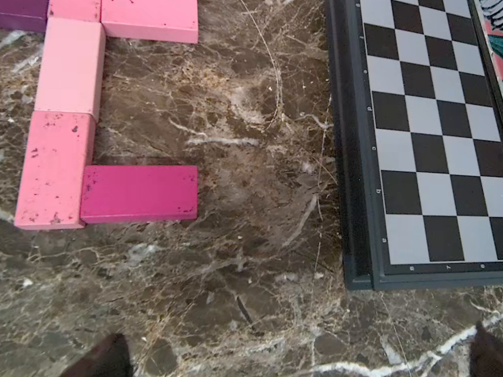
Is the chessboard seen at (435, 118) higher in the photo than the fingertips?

Yes.

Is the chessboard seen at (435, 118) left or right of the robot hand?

Right.

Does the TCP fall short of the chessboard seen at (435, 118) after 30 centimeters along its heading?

No.

